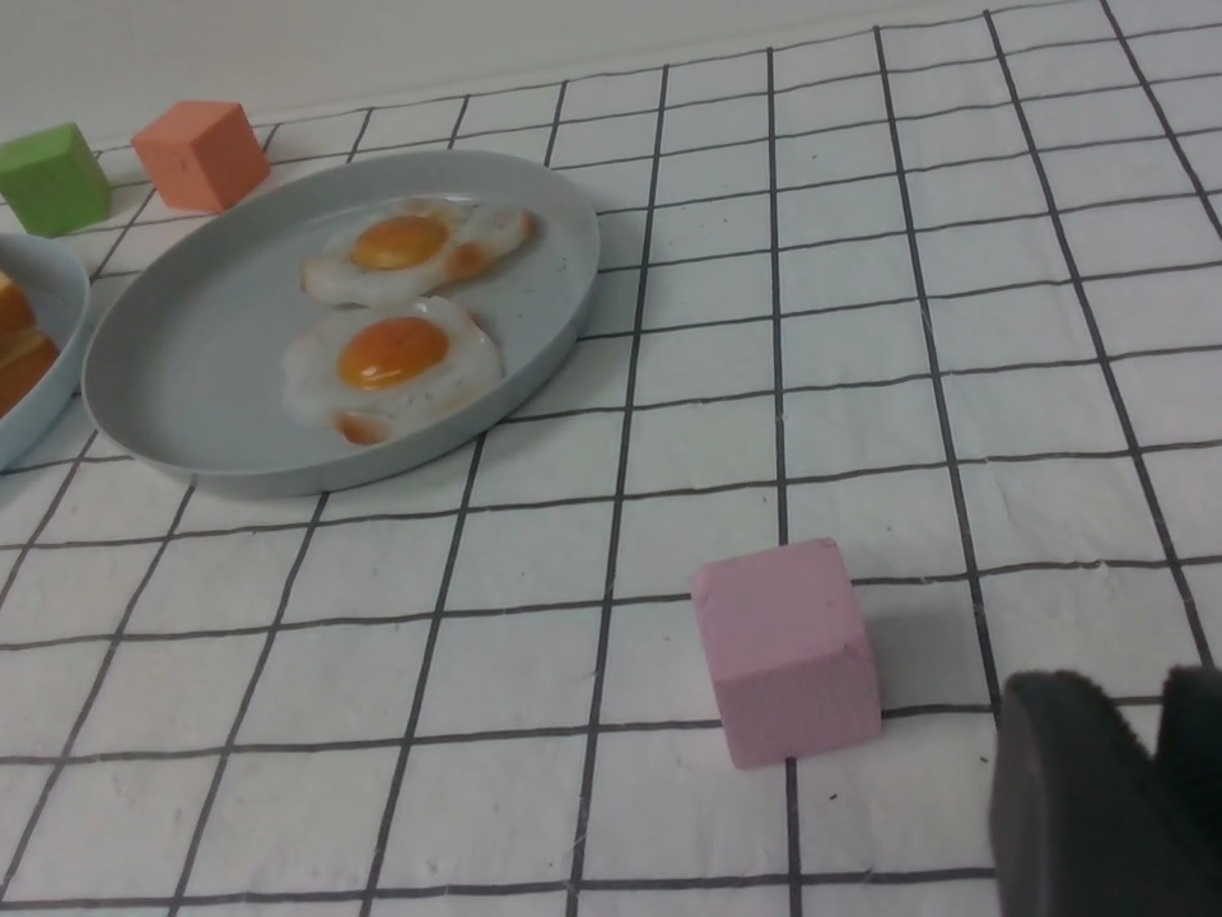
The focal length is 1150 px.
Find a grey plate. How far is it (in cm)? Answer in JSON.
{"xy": [201, 326], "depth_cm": 44.2}
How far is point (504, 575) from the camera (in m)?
0.327
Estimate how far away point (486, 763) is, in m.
0.284
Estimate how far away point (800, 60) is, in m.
0.517
